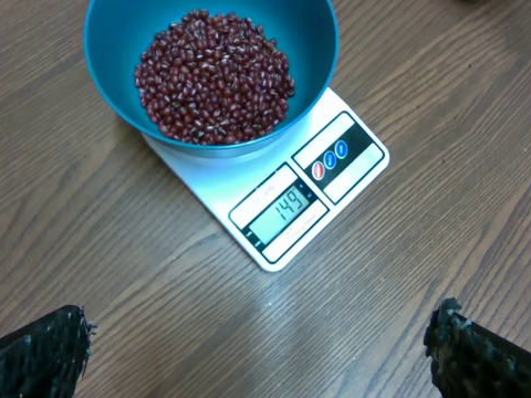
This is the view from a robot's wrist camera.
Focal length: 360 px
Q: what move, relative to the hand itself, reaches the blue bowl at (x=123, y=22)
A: In the end effector's own frame, reaching the blue bowl takes a move of 10.4cm left, 7.4cm up and 22.3cm forward.
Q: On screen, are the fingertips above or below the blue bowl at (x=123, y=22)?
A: The fingertips appear below the blue bowl at (x=123, y=22) in the shot.
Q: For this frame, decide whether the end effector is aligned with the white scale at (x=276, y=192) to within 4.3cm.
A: nope
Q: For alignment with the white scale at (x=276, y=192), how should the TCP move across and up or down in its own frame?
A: Aligning the claw with the white scale at (x=276, y=192) in the gripper's own frame takes 1.0cm right and 5.3cm down.
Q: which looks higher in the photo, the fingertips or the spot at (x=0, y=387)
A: The fingertips are higher in the photo.
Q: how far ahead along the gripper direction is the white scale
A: The remaining forward travel before the fingers are even with the white scale is 19.8cm.
